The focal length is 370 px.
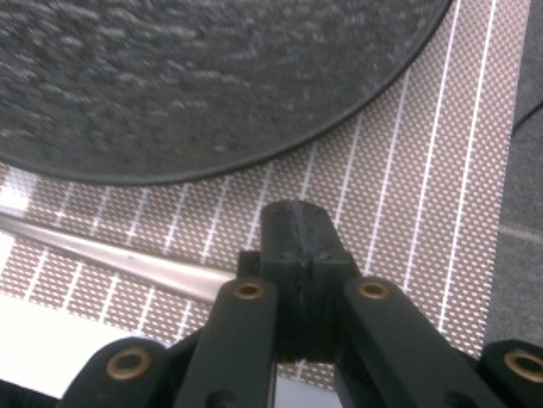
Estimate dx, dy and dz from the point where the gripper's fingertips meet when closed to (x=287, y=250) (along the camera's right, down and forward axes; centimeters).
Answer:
(-0.1, 0.4, -3.2)

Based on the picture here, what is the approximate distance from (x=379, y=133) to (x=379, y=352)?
0.295 ft

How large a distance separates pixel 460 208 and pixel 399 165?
0.080ft

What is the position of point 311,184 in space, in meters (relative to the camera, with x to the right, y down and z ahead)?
(0.013, -0.007, 0.126)

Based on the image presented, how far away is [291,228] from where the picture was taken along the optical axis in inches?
3.50

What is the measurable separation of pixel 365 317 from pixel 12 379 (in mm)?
117

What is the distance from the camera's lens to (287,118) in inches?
4.31

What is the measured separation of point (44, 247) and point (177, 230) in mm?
45

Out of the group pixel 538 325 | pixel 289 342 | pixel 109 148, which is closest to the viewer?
pixel 289 342

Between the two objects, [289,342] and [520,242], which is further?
[520,242]

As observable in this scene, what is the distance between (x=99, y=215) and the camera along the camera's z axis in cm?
12.3

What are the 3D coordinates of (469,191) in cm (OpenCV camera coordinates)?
(6.7, -0.4, 12.6)

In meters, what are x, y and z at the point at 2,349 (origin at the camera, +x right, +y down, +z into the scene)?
(-0.087, 0.047, 0.115)

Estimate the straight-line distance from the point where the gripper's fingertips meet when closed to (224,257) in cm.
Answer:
2.4

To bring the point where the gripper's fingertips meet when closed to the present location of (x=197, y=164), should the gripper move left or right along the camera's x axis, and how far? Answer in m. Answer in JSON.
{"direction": "left", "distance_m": 0.025}

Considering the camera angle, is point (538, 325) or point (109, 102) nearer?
point (109, 102)

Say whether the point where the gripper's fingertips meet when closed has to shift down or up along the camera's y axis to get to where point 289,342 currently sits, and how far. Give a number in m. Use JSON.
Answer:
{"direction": "down", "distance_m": 0.023}

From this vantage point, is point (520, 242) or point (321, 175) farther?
point (520, 242)

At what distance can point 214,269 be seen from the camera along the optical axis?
12.1 centimetres

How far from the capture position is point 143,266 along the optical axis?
0.393 feet

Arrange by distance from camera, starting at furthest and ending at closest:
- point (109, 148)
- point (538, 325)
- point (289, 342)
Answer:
point (538, 325), point (109, 148), point (289, 342)

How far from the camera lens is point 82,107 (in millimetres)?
113

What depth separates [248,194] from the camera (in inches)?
4.93

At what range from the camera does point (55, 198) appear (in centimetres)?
12.4

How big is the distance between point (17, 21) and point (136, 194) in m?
0.072

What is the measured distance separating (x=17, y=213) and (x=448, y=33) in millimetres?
168

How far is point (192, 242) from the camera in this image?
122 millimetres
